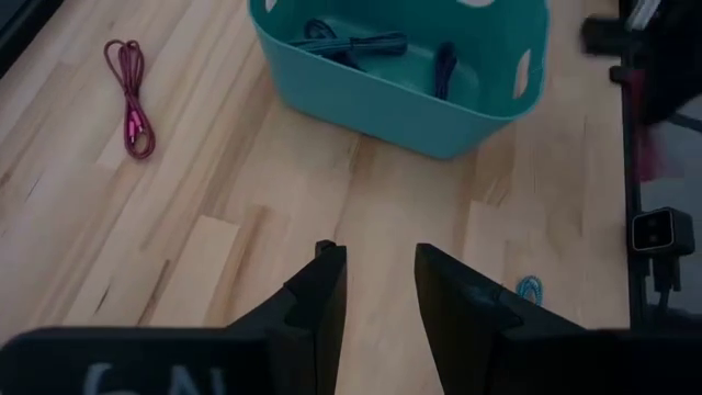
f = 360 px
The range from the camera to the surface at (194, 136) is 15.1in.
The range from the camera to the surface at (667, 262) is 16.0in.
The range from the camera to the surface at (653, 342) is 1.4in.
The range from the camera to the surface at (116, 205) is 13.7in.
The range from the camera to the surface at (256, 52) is 17.1in.
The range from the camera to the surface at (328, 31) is 17.6in.
